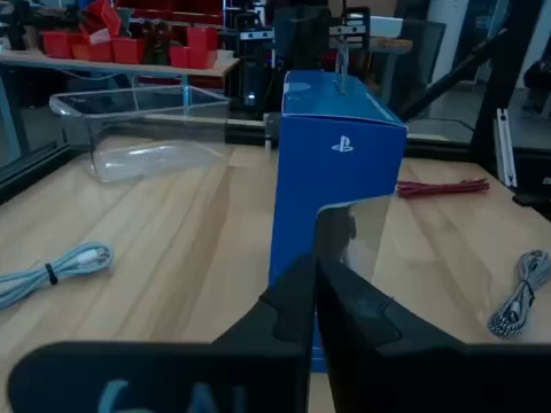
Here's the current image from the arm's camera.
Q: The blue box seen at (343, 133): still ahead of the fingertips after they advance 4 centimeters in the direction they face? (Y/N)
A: Y
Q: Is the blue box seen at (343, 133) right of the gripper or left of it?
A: Right, no doubt.
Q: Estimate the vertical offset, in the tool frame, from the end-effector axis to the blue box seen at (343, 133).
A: Shift 2.7 centimeters up.
